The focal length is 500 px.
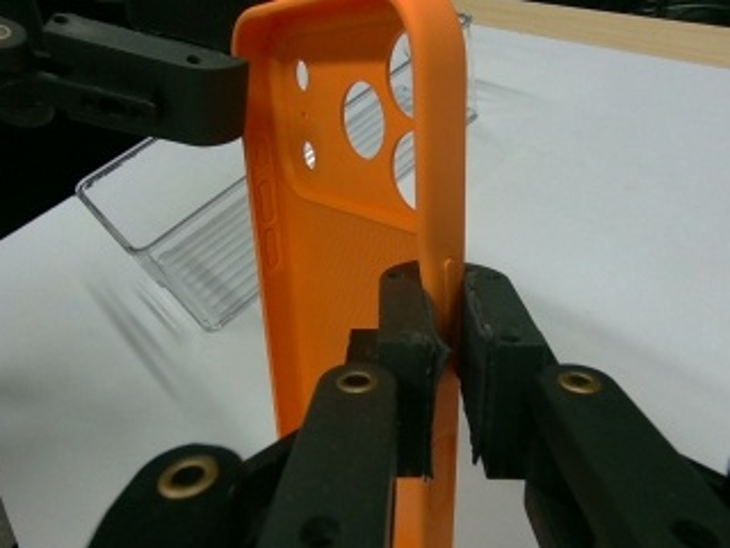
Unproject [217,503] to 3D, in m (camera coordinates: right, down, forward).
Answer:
(-0.016, 0.024, 0.054)

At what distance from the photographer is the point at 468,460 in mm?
212

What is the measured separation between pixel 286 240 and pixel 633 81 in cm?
33.7

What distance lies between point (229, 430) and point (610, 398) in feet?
0.736

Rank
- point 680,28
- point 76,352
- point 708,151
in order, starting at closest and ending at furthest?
point 708,151
point 76,352
point 680,28

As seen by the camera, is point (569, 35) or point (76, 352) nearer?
point (76, 352)

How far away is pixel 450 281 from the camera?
0.083m

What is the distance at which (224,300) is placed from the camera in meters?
0.313

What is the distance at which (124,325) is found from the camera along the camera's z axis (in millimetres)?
324

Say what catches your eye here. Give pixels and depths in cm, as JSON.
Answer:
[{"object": "orange phone case", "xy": [336, 229], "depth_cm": 11.5}]

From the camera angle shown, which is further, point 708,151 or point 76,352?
point 76,352

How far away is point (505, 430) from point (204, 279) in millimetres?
283

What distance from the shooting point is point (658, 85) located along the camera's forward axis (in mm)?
342

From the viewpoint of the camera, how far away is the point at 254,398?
26.2cm

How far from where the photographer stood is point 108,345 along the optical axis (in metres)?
0.315

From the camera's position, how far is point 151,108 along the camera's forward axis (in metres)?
0.101

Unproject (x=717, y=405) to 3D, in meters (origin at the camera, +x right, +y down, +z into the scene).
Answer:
(0.148, 0.055, 0.197)

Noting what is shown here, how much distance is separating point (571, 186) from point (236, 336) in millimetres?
222
